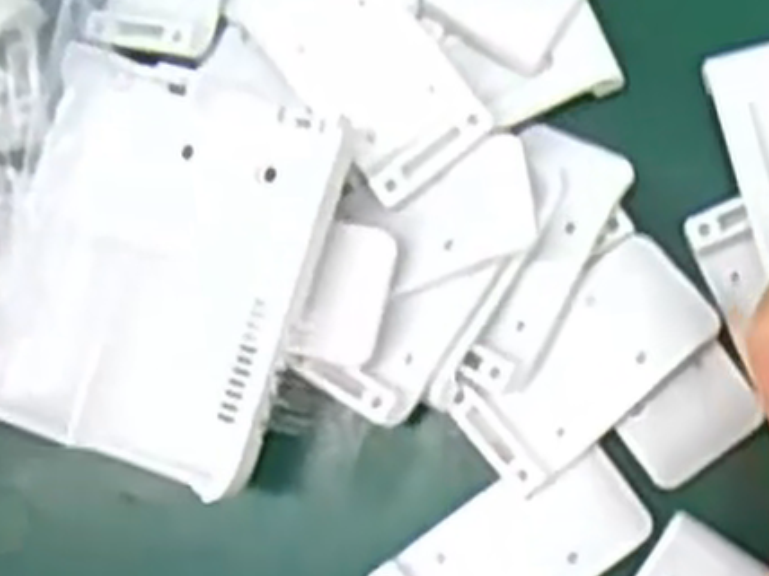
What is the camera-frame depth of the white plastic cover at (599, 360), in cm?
29.7
